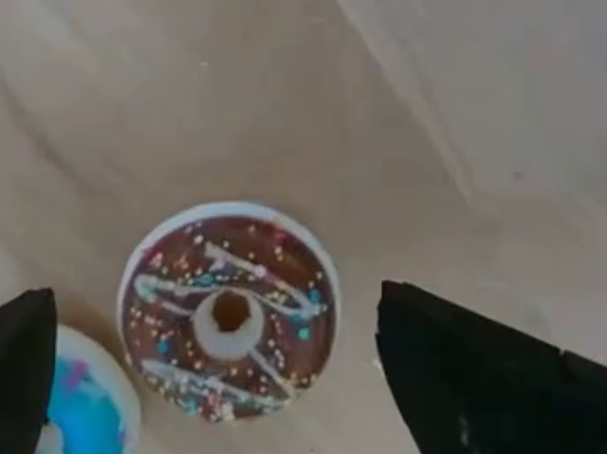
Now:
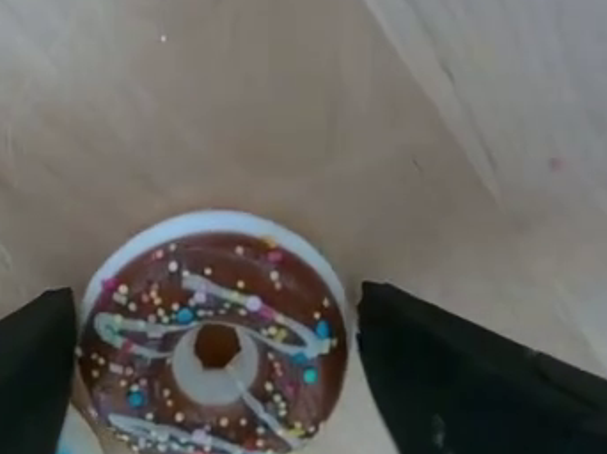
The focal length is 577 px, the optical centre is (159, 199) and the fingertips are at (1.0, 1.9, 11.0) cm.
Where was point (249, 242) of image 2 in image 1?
[259, 224]
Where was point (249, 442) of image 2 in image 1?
[254, 388]
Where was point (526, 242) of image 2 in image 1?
[493, 239]
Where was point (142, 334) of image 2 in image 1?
[171, 292]
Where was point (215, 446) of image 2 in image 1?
[226, 390]
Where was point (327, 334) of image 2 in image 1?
[318, 300]
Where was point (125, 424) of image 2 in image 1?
[154, 368]
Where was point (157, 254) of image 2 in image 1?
[187, 229]
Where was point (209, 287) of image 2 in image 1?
[227, 256]
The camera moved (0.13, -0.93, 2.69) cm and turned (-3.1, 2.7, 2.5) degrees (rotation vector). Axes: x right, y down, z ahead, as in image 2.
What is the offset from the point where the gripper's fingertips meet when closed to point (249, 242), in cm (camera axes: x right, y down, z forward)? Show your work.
In image 1: (259, 224)
Lens distortion: small
With the camera's turn undone = (259, 224) rotated by (3.1, -2.7, -2.5) degrees = (231, 189)
Parallax in y = 189 − 242 = -53 px
Pixels from centre = 189 − 199 = -10 px
Depth = (focal length × move down − pixels from centre × move ahead) ÷ parallax = (577 × (-0.93) − (-10) × 2.69) ÷ (-53) = (-536.61 − (-26.9)) ÷ (-53) = -509.71 ÷ (-53) = 9.6 cm
Right of the camera = (x − centre x) × depth ÷ focal length = (249 − 159) × 9.6 ÷ 577 = 1.5 cm
Down from the camera = (y − centre y) × depth ÷ focal length = (242 − 199) × 9.6 ÷ 577 = 0.7 cm
Offset = (right, down, depth) − fingertips = (1.5, 0.7, 9.6) − (1.0, 1.9, 11.0) = (0.5, -1.2, -1.4) cm
Would the fingertips close on that exact spot? maybe
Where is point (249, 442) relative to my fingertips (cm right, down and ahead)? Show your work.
In image 1: (254, 388)
Lens distortion: small
With the camera's turn undone = (254, 388) rotated by (3.1, -2.7, -2.5) degrees = (232, 349)
Parallax in y = 349 − 442 = -93 px
Pixels from centre = 349 − 199 = 150 px
Depth = (focal length × move down − pixels from centre × move ahead) ÷ parallax = (577 × (-0.93) − 150 × 2.69) ÷ (-93) = (-536.61 − 403.5) ÷ (-93) = -940.11 ÷ (-93) = 10.1 cm
Right of the camera = (x − centre x) × depth ÷ focal length = (249 − 159) × 10.1 ÷ 577 = 1.6 cm
Down from the camera = (y − centre y) × depth ÷ focal length = (442 − 199) × 10.1 ÷ 577 = 4.3 cm
Offset = (right, down, depth) − fingertips = (1.6, 4.3, 10.1) − (1.0, 1.9, 11.0) = (0.6, 2.4, -0.9) cm
Would the fingertips close on that exact spot? no
